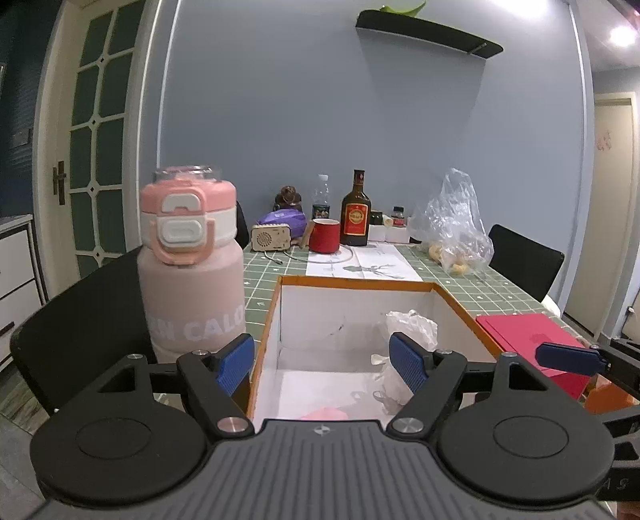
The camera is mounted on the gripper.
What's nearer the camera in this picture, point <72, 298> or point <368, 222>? Pretty sure it's point <72, 298>.
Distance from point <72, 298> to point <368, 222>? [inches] It comes to 34.0 inches.
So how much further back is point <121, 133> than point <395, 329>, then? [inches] Roughly 30.6 inches.
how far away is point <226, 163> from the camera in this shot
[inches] Depth: 41.7 inches.
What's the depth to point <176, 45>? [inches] I'd say 34.5 inches.
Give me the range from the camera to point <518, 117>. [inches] Somewhere near 39.4 inches.
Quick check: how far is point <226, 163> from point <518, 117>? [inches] Around 50.5 inches.
